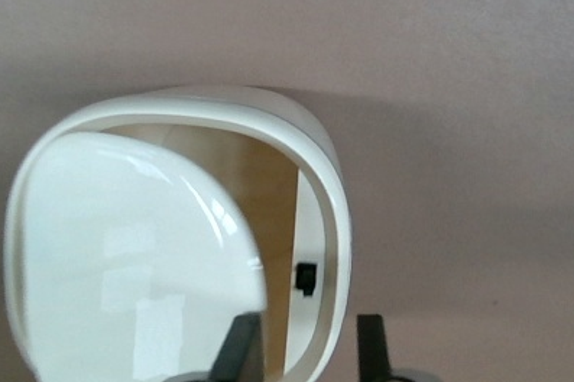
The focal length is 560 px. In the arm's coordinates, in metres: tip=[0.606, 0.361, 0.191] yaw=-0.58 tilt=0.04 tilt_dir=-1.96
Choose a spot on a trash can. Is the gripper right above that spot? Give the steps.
Trash can: pixel (177, 262)
Going straight down, the gripper lands at: (321, 250)
Gap right in the picture: about -0.054 m
Gap up in the picture: about -0.001 m
Picture right, in the arm's axes = (cos(yaw), sin(yaw)) = (cos(-0.58), sin(-0.58)) = (0.836, -0.548)
Picture up, in the arm's axes = (-sin(yaw), cos(yaw)) = (0.548, 0.836)
Move = gap right * picture right + gap up * picture up = -0.054 * (0.836, -0.548) + (-0.001) * (0.548, 0.836) = (-0.046, 0.029) m
Target = tip + move = (0.606, 0.361) + (-0.046, 0.029) = (0.560, 0.390) m
Length of the move = sqrt((-0.046)^2 + 0.029^2) = 0.054 m
Lined up (within 0.02 m)? 0.054 >= 0.02, so no
